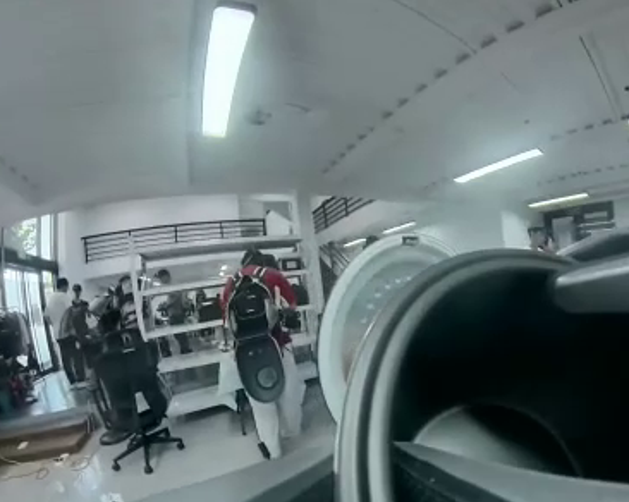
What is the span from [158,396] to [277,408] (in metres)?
1.03

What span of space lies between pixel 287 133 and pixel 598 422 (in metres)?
3.14

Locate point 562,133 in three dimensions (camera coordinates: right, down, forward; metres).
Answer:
(2.990, -1.751, 2.390)

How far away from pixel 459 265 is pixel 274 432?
2044 millimetres

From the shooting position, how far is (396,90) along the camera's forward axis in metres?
2.25

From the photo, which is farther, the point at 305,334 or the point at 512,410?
the point at 305,334

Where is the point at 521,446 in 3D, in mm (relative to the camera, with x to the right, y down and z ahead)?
(127, 118, 98)

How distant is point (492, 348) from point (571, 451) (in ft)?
0.34

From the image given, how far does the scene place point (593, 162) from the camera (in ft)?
9.17

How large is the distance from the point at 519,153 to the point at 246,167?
331.4 centimetres

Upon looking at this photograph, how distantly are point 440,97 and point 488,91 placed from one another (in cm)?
47.3

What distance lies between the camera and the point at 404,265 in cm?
29.3

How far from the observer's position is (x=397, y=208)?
4.87m

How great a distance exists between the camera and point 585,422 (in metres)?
0.09

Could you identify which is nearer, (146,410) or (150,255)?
(146,410)

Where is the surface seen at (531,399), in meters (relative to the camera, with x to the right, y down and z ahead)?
(0.140, 0.091, 0.111)

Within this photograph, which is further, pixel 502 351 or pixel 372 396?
pixel 502 351

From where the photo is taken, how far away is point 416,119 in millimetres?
2677

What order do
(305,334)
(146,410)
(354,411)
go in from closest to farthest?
(354,411)
(146,410)
(305,334)

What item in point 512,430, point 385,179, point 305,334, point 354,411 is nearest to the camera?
point 354,411

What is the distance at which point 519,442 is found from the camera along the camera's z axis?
99 mm

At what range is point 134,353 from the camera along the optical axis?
1772 mm

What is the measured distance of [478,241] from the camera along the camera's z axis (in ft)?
13.80
